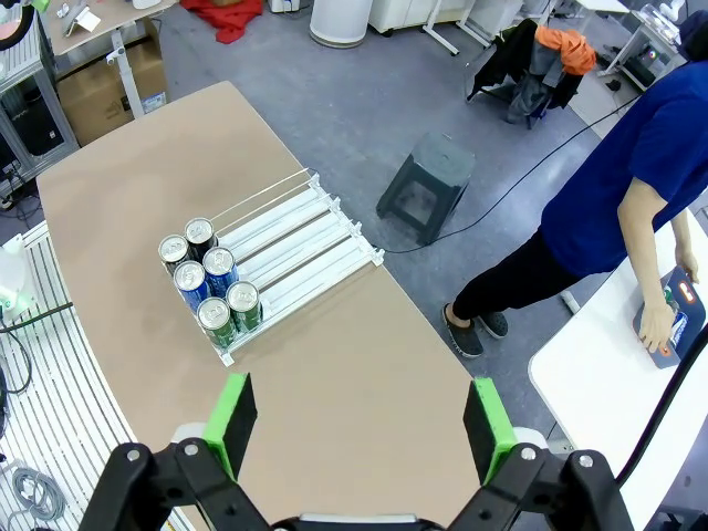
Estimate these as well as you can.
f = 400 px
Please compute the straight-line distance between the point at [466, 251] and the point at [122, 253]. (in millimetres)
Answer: About 1618 mm.
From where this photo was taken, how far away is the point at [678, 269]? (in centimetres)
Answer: About 93.3 cm.
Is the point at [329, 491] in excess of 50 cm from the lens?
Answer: Yes.
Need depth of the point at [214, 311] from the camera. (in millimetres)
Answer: About 587 mm.
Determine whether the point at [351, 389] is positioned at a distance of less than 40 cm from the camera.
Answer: No.
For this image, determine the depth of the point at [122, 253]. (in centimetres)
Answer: About 74.2 cm.
